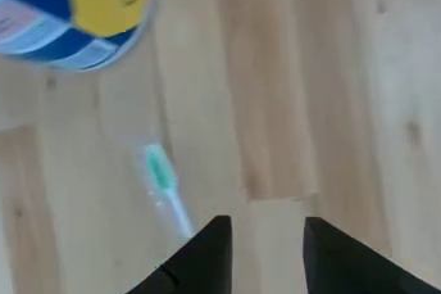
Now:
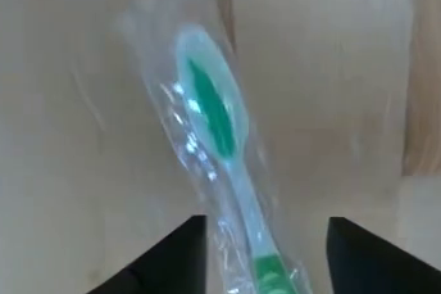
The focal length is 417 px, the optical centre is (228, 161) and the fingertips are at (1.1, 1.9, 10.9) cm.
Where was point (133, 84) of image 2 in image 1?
[129, 165]
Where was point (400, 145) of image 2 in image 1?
[244, 184]
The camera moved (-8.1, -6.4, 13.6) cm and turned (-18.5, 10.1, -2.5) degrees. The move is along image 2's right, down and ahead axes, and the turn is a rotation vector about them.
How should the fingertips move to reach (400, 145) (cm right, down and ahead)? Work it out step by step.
Match in image 1: (244, 184)
Lens distortion: small
With the camera's turn undone = (244, 184) rotated by (18.5, -10.1, 2.5) degrees = (171, 45)
Parallax in x = 171 - 400 = -229 px
Pixels from centre = 171 - 228 = -57 px
Depth = (focal length * move right - pixels from centre * move ahead) / parallax = (417 * (-8.1) - (-57) * 13.6) / (-229) = (-3377.7 - (-775.2)) / (-229) = -2602.5 / (-229) = 11.4 cm
Right of the camera = (x - centre x) * depth / focal length = (400 - 228) * 11.4 / 417 = 4.7 cm
Down from the camera = (y - centre y) * depth / focal length = (145 - 161) * 11.4 / 417 = -0.4 cm
Offset = (right, down, depth) - fingertips = (4.7, -0.4, 11.4) - (1.1, 1.9, 10.9) = (3.6, -2.3, 0.5) cm
Between the fingers? no
